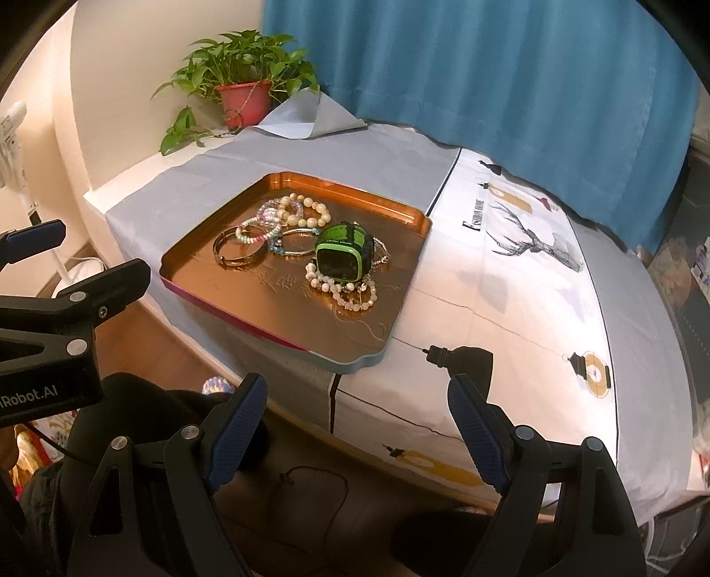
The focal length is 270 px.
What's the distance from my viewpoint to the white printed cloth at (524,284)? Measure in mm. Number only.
304

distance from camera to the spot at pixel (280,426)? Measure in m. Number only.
0.63

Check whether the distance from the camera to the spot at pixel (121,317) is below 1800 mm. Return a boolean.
true

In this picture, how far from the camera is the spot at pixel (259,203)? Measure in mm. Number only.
351

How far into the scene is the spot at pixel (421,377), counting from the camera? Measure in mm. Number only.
210

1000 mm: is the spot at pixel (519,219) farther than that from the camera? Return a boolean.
false

